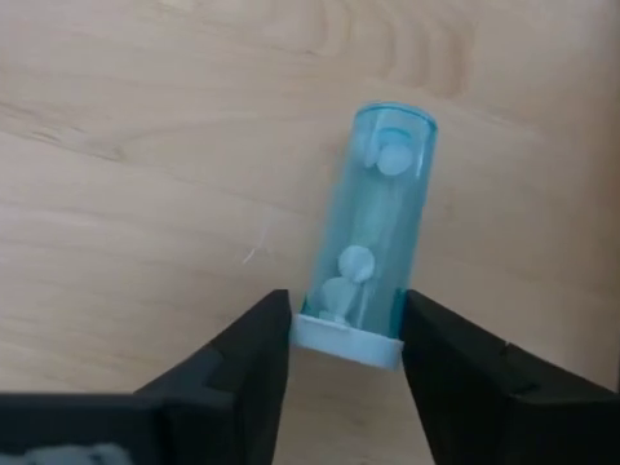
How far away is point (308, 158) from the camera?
0.111m

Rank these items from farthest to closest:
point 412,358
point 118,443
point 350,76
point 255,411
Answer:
point 350,76 > point 412,358 > point 255,411 > point 118,443

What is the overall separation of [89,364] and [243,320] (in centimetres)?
4.0

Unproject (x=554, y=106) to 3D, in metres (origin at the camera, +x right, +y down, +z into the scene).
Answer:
(0.075, -0.039, 0.130)

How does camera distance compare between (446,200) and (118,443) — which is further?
(446,200)

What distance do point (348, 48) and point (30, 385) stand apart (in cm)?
11.6

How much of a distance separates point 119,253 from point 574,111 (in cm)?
13.9

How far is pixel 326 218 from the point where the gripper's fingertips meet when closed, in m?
0.023

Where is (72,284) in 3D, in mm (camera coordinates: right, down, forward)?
(-55, 12, 95)

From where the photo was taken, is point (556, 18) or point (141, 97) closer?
point (141, 97)

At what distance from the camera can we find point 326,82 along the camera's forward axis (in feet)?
0.375

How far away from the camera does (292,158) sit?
0.110m

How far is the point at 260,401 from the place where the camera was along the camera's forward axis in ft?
0.229

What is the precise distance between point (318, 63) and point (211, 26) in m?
0.030

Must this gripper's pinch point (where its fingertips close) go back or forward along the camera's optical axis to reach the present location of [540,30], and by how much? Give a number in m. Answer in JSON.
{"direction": "forward", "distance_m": 0.023}

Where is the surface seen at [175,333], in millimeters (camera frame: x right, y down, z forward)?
(-32, 24, 98)

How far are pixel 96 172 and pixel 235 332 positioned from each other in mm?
54

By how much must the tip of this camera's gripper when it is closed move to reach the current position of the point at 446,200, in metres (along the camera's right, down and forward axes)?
(0.030, -0.028, 0.009)

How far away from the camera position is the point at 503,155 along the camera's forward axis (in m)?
0.124

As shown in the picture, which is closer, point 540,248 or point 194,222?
point 194,222

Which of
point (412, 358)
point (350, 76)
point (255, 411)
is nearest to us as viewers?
point (255, 411)

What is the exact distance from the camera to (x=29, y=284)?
0.304ft

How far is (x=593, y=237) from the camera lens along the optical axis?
0.418 feet

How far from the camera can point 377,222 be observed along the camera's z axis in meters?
0.096

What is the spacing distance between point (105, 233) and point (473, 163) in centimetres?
10.1

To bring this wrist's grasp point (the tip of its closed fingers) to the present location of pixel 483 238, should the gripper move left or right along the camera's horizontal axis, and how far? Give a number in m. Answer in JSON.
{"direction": "right", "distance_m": 0.041}

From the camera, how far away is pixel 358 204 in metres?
0.098
